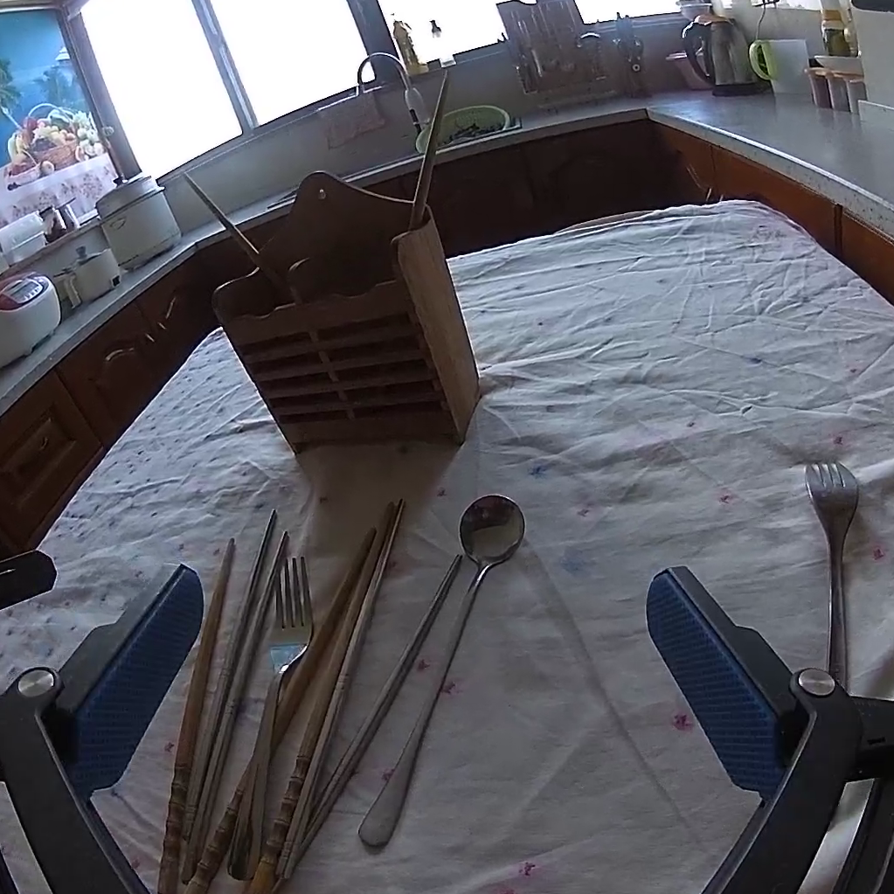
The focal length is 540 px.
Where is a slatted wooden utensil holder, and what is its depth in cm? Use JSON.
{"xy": [359, 351], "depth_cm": 33.6}
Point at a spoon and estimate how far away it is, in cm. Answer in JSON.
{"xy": [490, 524], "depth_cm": 27.0}
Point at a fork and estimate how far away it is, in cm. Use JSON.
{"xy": [835, 485], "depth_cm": 20.5}
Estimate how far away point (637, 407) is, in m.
0.321
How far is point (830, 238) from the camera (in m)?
0.481
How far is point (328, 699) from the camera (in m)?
0.219
